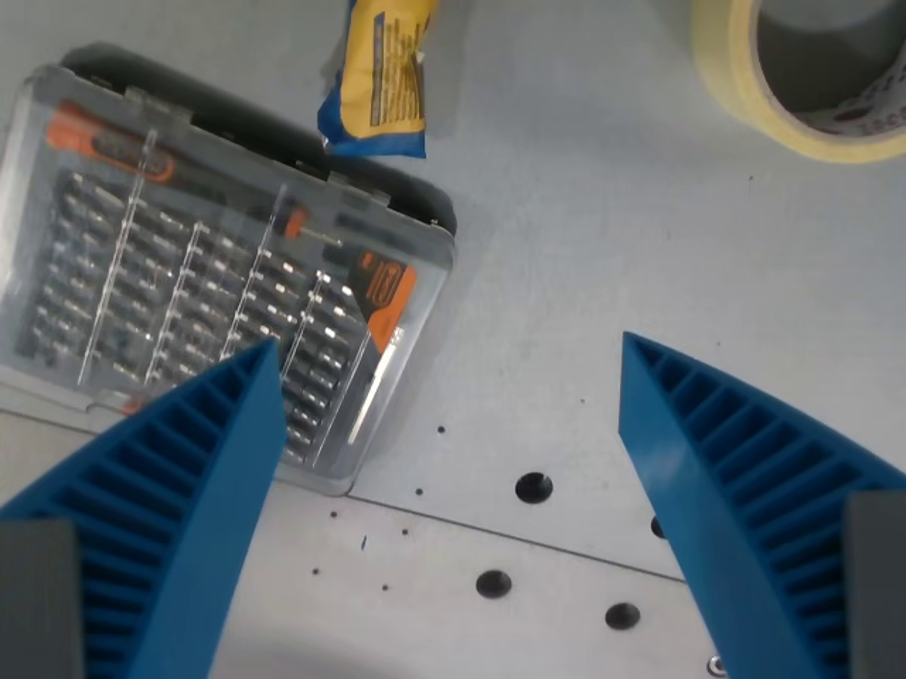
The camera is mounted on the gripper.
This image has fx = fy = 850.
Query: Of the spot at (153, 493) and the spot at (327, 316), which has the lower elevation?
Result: Of the spot at (153, 493) and the spot at (327, 316), the spot at (327, 316) is lower.
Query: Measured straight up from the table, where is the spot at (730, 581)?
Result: Relative to the table, the height of the spot at (730, 581) is 26.0 cm.
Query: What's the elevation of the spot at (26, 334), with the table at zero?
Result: Measured up from the table, the spot at (26, 334) is at 2.1 cm.
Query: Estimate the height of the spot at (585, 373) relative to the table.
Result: The spot at (585, 373) is 0.0 cm above the table.
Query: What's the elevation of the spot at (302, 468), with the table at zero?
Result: The spot at (302, 468) is 2.4 cm above the table.
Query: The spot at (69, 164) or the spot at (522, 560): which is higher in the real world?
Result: The one that's higher is the spot at (69, 164).
